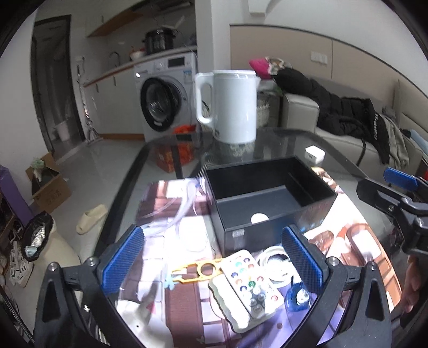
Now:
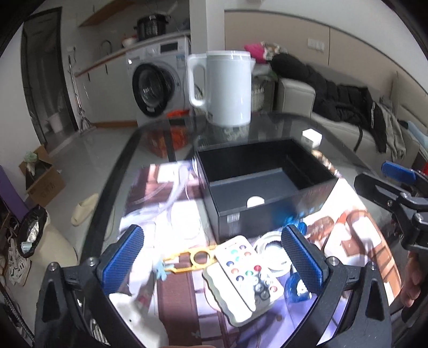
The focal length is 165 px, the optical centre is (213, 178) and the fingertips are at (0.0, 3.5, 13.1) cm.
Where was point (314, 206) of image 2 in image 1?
[315, 221]
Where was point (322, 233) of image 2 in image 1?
[322, 247]
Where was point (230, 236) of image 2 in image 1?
[235, 250]
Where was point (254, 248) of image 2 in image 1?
[257, 261]
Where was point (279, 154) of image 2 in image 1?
[283, 171]
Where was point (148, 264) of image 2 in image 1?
[156, 274]
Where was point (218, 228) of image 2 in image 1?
[224, 243]
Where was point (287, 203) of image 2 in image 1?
[289, 219]
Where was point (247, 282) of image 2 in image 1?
[250, 292]
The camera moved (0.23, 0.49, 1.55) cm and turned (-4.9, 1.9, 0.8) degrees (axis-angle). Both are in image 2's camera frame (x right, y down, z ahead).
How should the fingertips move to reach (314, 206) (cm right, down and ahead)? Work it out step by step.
Match in image 1: (315, 221)
Lens distortion: too large to triangulate
Depth by eye ~ 20.0 cm
Right of the camera ~ 14.6 cm
Down from the camera ~ 4.0 cm
From the fingertips = (right, down, depth) - fingertips = (14.6, 4.0, 20.0) - (0.0, 3.5, 13.1) = (14.6, 0.5, 6.9) cm
Between the fingers? no
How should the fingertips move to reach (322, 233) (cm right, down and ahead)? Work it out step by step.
Match in image 1: (322, 247)
Lens distortion: too large to triangulate
Depth by eye ~ 17.5 cm
Right of the camera ~ 14.6 cm
Down from the camera ~ 7.4 cm
From the fingertips = (right, down, depth) - fingertips = (14.6, 7.4, 17.5) - (0.0, 3.5, 13.1) = (14.6, 3.9, 4.4) cm
Between the fingers? no
